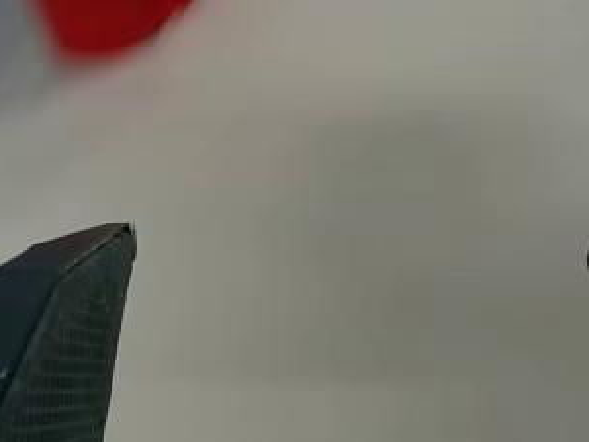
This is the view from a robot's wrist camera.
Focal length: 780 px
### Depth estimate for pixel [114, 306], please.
3.7 in.

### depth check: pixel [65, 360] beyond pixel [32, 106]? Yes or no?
No.

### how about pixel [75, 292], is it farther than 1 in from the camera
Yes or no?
Yes.

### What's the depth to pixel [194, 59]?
7.2 in.

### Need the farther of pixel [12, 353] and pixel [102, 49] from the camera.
Pixel [102, 49].

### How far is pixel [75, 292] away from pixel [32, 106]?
4.7 in.

